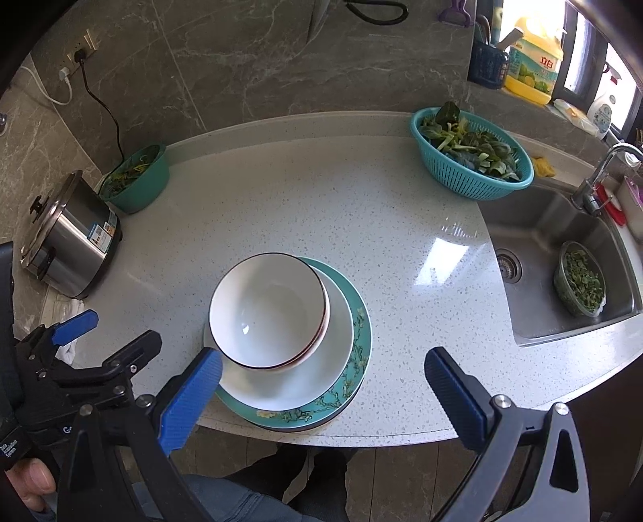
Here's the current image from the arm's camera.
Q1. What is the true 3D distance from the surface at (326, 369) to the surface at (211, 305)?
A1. about 5 inches

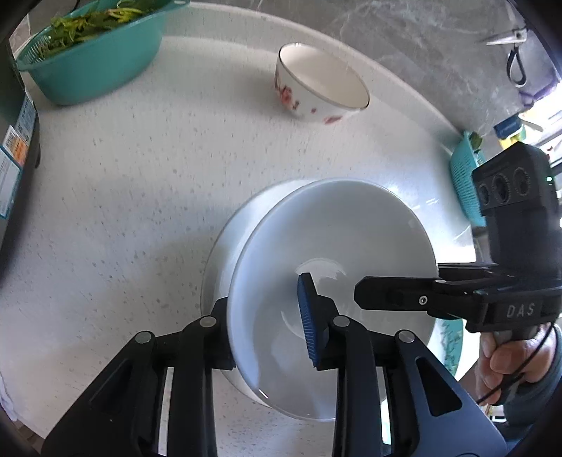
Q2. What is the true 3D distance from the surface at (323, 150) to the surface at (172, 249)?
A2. about 8 inches

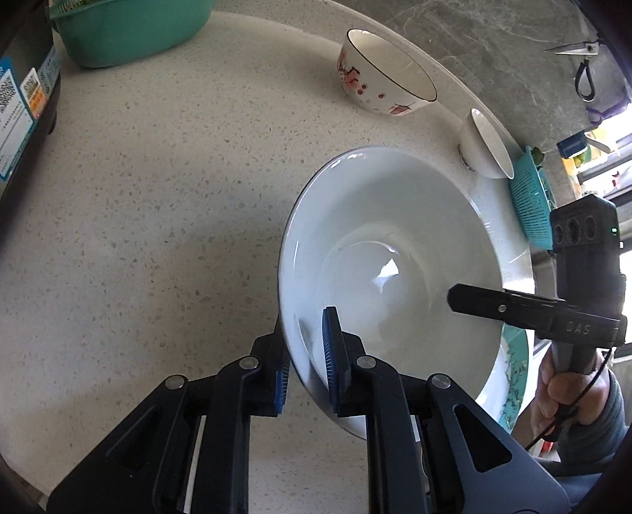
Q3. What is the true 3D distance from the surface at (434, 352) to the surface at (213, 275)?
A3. about 6 inches

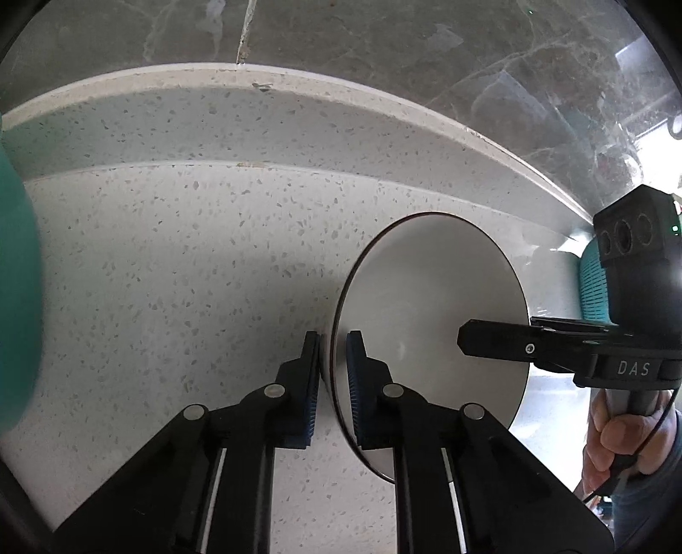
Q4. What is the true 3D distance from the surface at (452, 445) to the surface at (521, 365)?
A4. about 5 inches

